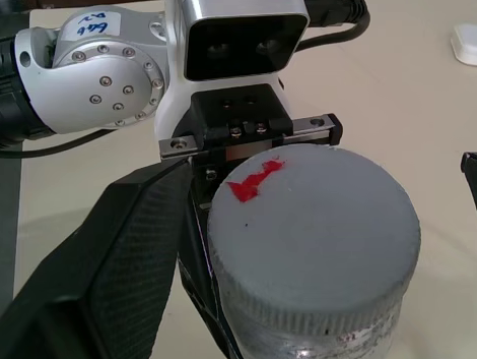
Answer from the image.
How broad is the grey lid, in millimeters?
The grey lid: about 47 millimeters.
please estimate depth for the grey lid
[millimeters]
About 91 millimeters from the camera.
